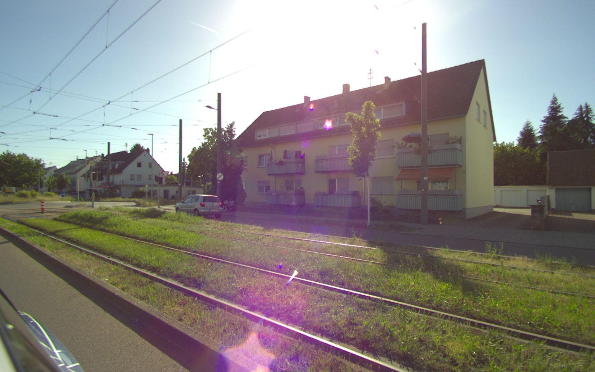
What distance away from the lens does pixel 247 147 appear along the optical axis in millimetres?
33328

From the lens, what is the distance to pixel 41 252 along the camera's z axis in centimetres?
698

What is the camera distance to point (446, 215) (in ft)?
67.9

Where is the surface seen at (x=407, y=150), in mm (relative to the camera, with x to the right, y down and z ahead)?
(7816, -2278, 21146)

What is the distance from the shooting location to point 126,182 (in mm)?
65928

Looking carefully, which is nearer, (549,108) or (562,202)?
(562,202)

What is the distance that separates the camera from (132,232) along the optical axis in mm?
10797

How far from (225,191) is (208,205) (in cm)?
1159

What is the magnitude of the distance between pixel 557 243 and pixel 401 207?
11488 mm

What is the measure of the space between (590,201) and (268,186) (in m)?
27.9

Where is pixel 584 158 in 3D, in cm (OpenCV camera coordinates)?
(2540, -222, 2696)

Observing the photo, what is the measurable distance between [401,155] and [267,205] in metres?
13.6

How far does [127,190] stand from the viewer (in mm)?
66159

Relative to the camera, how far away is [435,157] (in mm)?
19878

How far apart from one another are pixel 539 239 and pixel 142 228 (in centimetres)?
1414

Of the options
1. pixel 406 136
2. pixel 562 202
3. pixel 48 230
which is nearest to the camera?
pixel 48 230

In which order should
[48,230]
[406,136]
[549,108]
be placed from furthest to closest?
[549,108], [406,136], [48,230]

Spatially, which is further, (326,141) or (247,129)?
(247,129)

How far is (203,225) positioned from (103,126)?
11.2m

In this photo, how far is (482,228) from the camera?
47.1 ft

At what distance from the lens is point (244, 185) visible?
3448 cm

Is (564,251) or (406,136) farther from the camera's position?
(406,136)

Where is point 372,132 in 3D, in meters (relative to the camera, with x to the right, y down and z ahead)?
(3.84, -2.48, 14.94)
